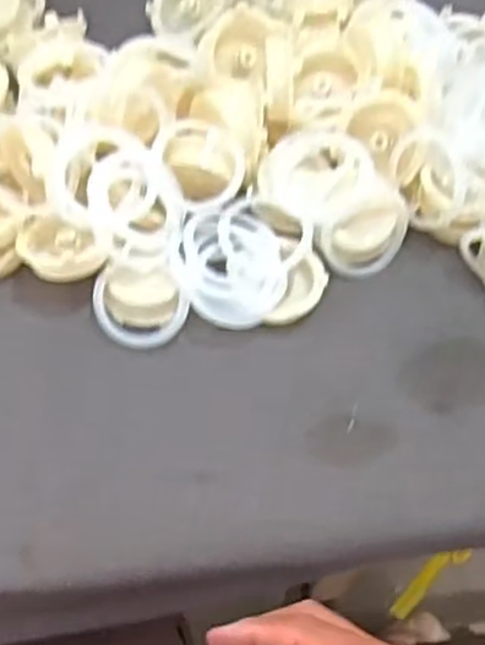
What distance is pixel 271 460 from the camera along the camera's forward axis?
17.39 inches

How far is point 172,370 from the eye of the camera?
0.473 meters

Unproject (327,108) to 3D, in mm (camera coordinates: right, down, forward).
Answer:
(56, -136, 553)

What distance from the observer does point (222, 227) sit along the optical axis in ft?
1.643

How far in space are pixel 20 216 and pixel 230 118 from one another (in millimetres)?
140

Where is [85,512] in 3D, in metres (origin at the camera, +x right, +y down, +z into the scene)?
(-0.088, 0.106, 0.426)

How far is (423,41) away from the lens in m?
0.570

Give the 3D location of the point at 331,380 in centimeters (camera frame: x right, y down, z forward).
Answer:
(5.3, 3.6, 47.3)

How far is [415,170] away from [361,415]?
16.3 centimetres

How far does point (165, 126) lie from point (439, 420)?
241 mm

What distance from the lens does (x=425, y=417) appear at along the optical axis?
45.6 cm

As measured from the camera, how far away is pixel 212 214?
50.1 centimetres

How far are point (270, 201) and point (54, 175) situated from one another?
13.1 centimetres

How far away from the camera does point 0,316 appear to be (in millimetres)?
492

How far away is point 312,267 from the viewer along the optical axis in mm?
498

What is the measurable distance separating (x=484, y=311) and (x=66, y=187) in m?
0.266

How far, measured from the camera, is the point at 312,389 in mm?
469

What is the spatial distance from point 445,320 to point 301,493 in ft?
0.486
